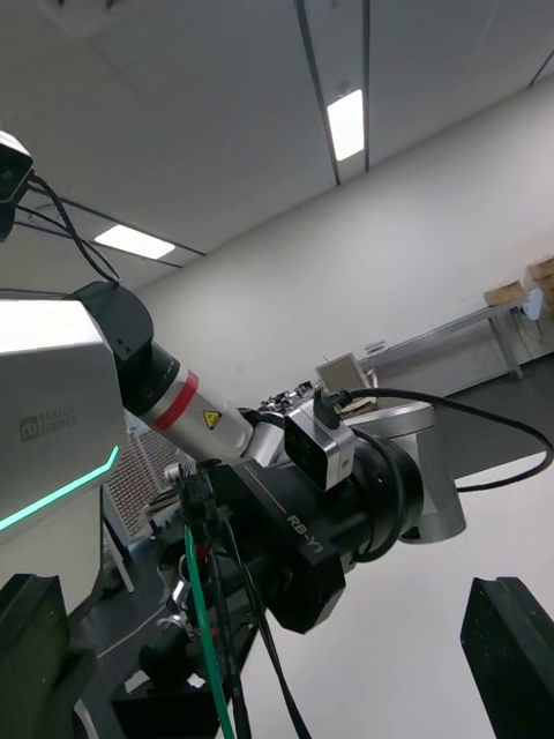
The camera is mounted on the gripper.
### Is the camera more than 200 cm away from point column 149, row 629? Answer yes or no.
Yes.

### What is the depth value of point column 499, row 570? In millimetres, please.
735 mm.

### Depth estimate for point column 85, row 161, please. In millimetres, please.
2873 mm.

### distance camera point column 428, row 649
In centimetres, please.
63.6 cm.

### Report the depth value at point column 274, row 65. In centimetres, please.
271.4 cm.

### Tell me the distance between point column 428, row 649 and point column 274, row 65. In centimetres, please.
306.4 cm.

